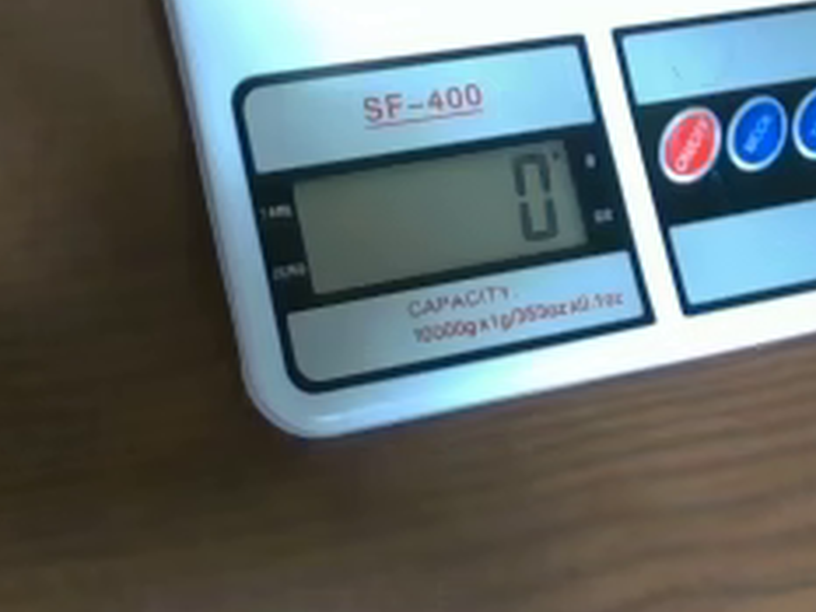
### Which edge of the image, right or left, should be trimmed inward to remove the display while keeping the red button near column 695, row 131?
left

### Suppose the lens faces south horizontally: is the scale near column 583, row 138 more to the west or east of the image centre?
west

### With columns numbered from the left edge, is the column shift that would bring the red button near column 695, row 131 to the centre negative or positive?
negative

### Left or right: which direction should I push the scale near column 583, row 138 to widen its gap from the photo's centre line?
right

